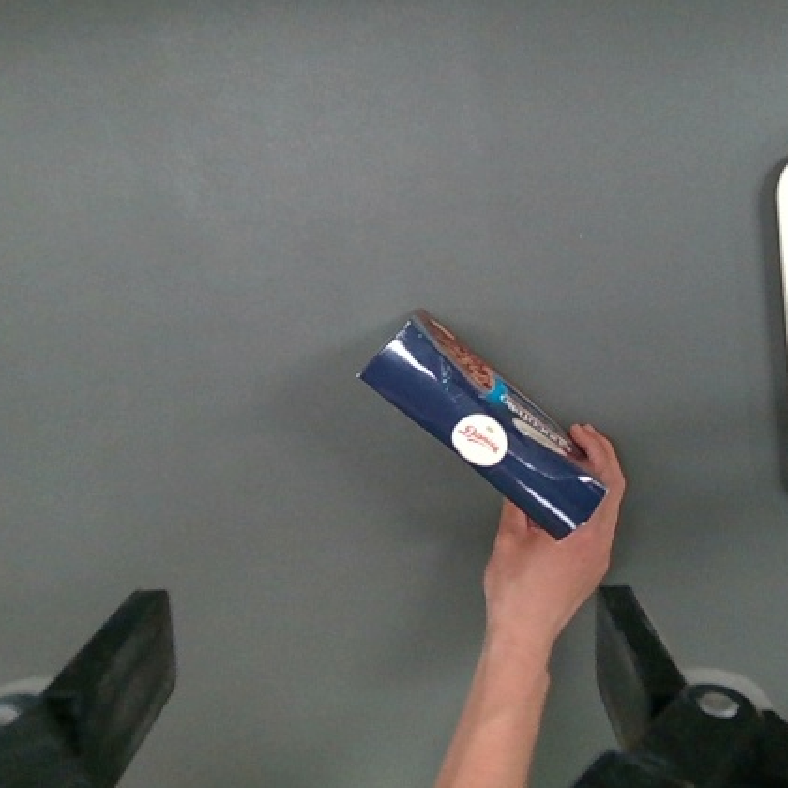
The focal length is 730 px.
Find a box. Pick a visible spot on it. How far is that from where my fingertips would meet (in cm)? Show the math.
Where the fingertips would meet: at (377, 588), depth ~ 16.3 cm
Box: at (449, 391), depth ~ 40.0 cm
Forward = object depth - fingertip depth = 40.0 - 16.3 = 23.7 cm
Right of the fingertips ~ 2.2 cm
Down from the fingertips ~ -3.3 cm
Total distance = sqrt(forward**2 + right**2 + down**2) = sqrt(23.7**2 + 2.2**2 + (-3.3)**2) = 24.0 cm
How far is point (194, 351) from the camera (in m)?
0.491
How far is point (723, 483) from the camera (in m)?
0.502
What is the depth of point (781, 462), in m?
0.499
